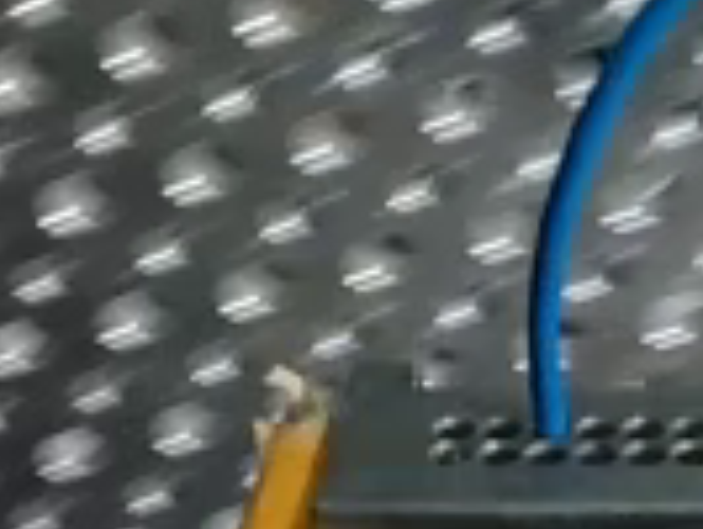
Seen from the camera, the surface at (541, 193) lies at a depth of 225 mm.
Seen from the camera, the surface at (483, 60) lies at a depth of 218 mm.
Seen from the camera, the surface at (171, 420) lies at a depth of 255 mm.
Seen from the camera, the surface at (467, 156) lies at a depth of 225 mm.
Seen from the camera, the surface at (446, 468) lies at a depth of 119 mm.
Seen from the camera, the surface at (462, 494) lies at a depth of 115 mm.
